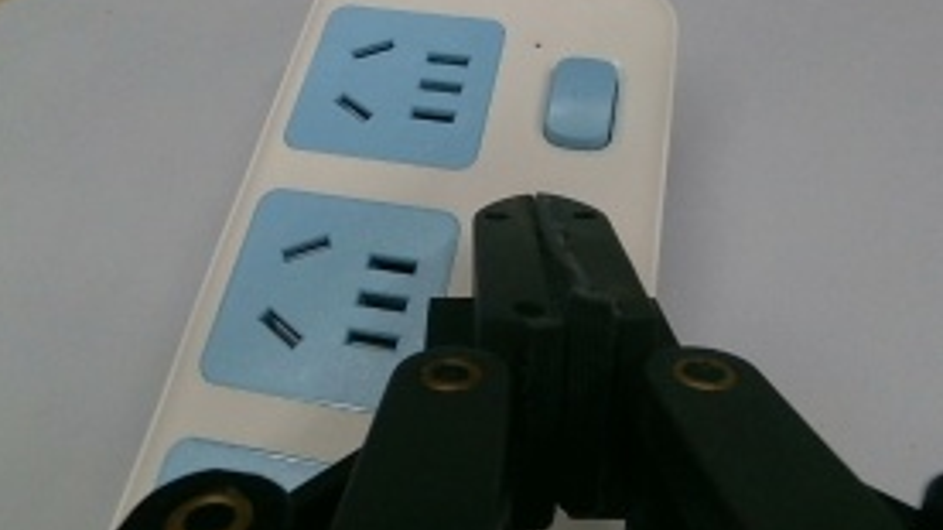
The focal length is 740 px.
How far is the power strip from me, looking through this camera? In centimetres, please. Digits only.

13.1

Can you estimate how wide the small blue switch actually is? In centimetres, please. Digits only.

1.2

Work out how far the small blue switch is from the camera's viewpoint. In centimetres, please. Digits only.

12.9

